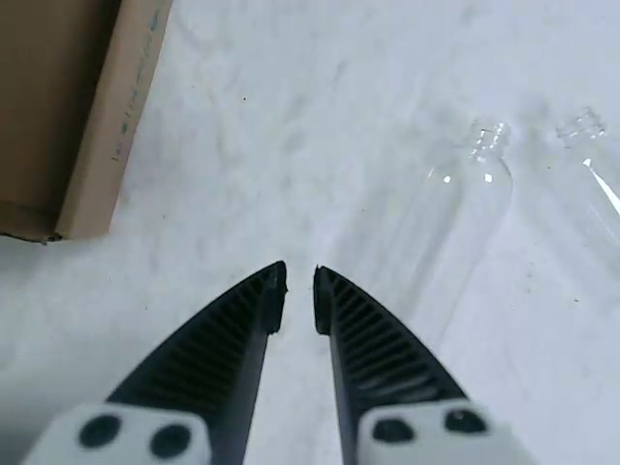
depth reading for point <97, 282> (cm): 20.3
depth reading for point <580, 142> (cm): 25.0
depth reading for point <318, 388> (cm): 22.3
